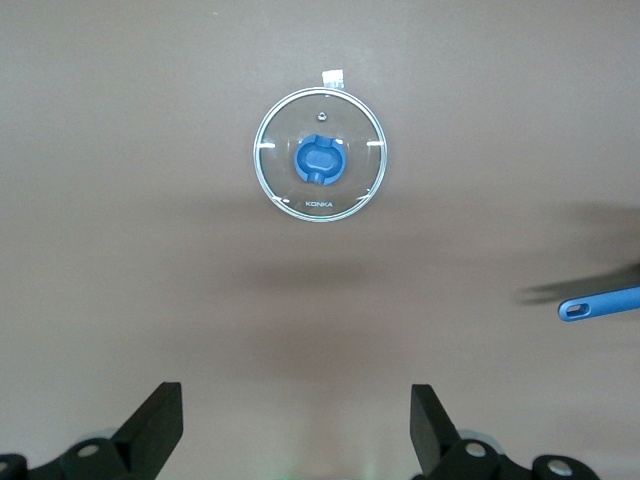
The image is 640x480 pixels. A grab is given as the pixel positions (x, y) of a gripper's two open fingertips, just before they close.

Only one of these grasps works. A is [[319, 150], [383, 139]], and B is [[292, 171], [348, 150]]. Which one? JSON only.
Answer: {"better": "B", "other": "finger_hits_object"}

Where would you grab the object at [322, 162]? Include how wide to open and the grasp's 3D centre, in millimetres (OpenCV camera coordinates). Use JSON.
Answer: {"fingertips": [[288, 163], [352, 153]], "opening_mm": 81, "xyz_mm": [-4, -108, 486]}

